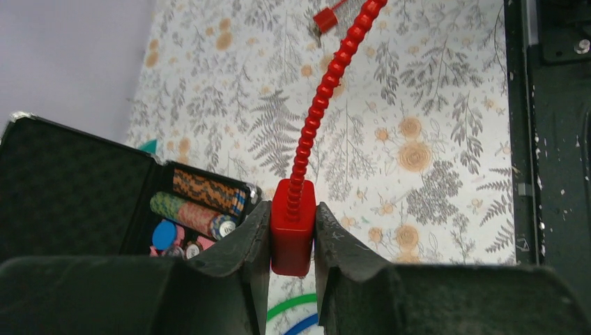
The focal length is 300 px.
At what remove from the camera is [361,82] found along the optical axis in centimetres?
45.5

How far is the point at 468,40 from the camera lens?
404mm

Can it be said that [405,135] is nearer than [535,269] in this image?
No

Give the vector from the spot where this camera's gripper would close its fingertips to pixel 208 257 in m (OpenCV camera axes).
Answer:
(-0.022, 0.004, -0.069)

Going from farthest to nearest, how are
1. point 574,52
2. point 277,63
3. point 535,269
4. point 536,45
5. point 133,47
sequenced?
1. point 133,47
2. point 277,63
3. point 536,45
4. point 574,52
5. point 535,269

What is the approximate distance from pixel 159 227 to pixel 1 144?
24.6 cm

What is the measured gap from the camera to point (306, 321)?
395 millimetres

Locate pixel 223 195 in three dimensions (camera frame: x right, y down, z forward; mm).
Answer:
(-113, 37, 462)

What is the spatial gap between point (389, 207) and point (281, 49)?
33.2 cm

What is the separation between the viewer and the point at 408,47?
438 mm

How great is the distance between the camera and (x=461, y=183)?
369mm

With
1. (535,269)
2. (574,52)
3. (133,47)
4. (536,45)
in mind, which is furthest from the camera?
(133,47)

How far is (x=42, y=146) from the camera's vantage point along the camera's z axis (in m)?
0.446

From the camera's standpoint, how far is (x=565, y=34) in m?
0.351

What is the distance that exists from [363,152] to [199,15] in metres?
0.491

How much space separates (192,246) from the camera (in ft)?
1.587

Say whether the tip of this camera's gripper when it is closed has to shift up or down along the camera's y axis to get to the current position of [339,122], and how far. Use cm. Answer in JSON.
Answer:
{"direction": "up", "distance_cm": 9.2}

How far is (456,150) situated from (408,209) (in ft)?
0.318

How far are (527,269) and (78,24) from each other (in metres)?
0.768

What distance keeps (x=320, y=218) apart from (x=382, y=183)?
30.9cm

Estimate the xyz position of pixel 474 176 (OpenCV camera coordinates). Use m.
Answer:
(0.217, 0.007, 0.365)

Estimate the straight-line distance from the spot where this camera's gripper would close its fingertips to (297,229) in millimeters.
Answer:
33

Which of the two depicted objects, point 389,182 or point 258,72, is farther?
point 258,72

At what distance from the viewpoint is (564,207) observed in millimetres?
321

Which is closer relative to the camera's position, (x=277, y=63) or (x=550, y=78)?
(x=550, y=78)

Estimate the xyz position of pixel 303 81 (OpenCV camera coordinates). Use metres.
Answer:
(0.011, -0.148, 0.498)

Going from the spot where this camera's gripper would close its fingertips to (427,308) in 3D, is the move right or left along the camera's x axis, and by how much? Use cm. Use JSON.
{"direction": "right", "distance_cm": 1.6}
